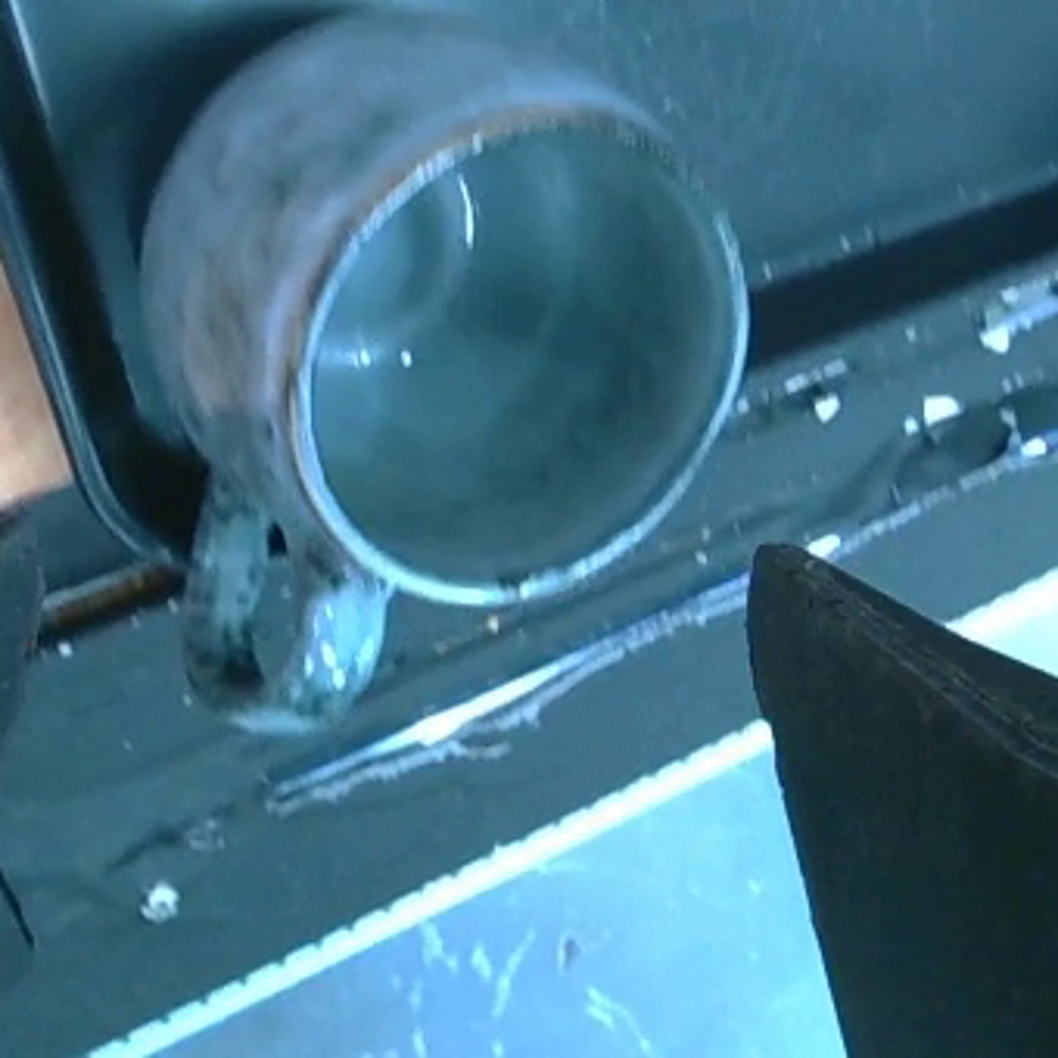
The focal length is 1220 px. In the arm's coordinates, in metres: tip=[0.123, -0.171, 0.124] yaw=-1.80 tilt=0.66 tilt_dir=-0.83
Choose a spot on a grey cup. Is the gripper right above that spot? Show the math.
Grey cup: pixel (446, 297)
Spot straight below the gripper: (305, 465)
Offset right in the image ≈ 0.057 m
Offset up in the image ≈ 0.002 m
Image right, in the arm's axes = (cos(yaw), sin(yaw)) = (cos(-1.80), sin(-1.80)) = (-0.227, -0.974)
Image up, in the arm's axes = (-sin(yaw), cos(yaw)) = (0.974, -0.227)
Move = offset right × image right + offset up × image up = 0.057 × (-0.227, -0.974) + 0.002 × (0.974, -0.227) = (-0.011, -0.056) m
New position = tip + move = (0.123, -0.171) + (-0.011, -0.056) = (0.112, -0.227) m
Length of the move = √((-0.011)² + (-0.056)²) = 0.057 m
Lined up (within 0.02 m)? 0.057 ≥ 0.02, so no
